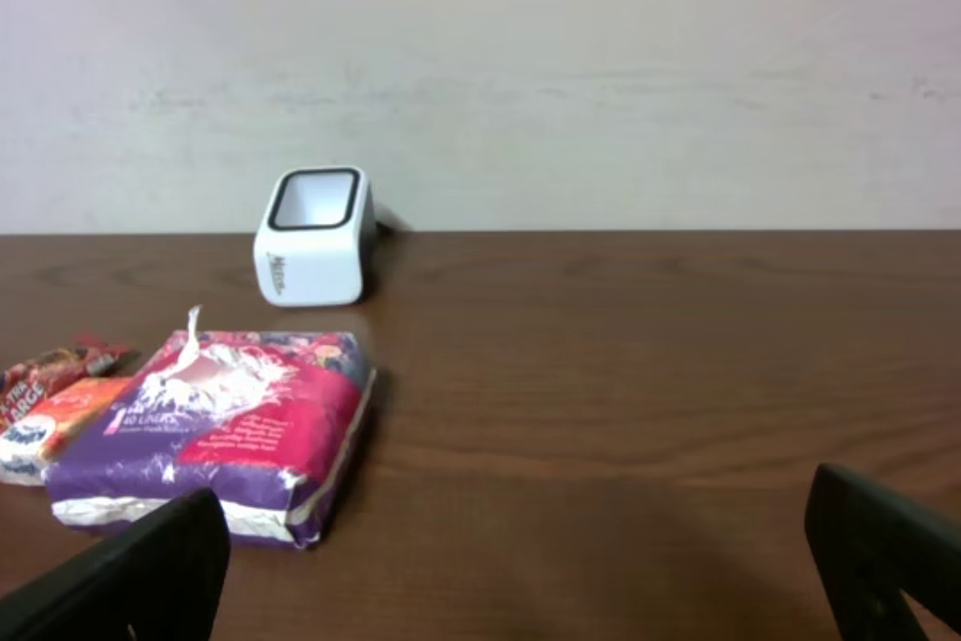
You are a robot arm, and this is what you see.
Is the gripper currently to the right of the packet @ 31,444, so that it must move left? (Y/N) Y
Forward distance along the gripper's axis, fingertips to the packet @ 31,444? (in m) The packet @ 31,444: 0.183 meters.
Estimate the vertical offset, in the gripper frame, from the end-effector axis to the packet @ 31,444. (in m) Move 0.122 meters down.
